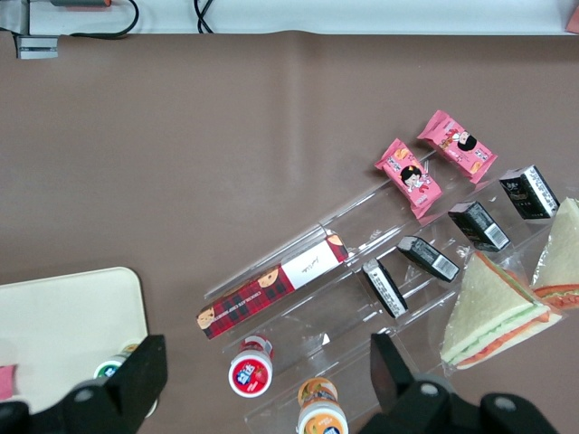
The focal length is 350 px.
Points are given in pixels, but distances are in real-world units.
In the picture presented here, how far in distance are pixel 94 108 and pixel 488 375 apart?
841mm

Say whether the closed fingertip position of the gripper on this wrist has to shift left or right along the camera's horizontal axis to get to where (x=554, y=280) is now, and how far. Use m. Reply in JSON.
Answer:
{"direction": "right", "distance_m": 0.327}

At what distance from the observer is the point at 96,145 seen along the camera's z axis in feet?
2.01

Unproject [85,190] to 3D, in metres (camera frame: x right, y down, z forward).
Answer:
(-0.367, -0.048, 0.610)

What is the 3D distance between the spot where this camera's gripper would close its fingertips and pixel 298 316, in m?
0.46

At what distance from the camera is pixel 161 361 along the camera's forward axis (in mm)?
137

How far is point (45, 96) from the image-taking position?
0.61 m

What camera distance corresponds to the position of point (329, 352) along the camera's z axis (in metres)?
0.60

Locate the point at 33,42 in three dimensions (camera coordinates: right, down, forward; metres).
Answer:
(-0.468, -0.315, 0.620)

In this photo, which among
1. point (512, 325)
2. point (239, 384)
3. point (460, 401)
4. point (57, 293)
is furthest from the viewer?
point (57, 293)

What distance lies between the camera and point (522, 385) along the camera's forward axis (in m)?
0.60

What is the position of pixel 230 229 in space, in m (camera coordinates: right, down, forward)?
(-0.110, 0.020, 0.610)

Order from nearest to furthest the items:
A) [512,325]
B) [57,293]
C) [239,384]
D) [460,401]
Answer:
1. [460,401]
2. [512,325]
3. [239,384]
4. [57,293]

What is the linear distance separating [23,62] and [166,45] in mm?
255

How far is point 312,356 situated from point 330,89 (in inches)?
18.42

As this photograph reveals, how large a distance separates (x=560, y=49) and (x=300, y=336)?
2.264ft

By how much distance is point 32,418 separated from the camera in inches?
3.75

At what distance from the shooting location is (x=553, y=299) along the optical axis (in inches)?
16.79

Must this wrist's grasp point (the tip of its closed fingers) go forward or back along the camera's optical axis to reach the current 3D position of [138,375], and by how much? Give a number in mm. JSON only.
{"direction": "back", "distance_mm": 41}

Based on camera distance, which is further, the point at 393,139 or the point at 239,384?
the point at 393,139

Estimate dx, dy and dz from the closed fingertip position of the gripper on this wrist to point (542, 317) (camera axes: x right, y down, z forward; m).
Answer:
(0.271, 0.052, 0.208)

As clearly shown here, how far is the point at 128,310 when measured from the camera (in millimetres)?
601

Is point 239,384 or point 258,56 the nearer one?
point 239,384

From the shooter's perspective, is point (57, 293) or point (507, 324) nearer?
point (507, 324)

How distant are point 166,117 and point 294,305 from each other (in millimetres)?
399

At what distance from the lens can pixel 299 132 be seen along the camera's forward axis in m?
0.61

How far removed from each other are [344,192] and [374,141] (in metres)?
0.10
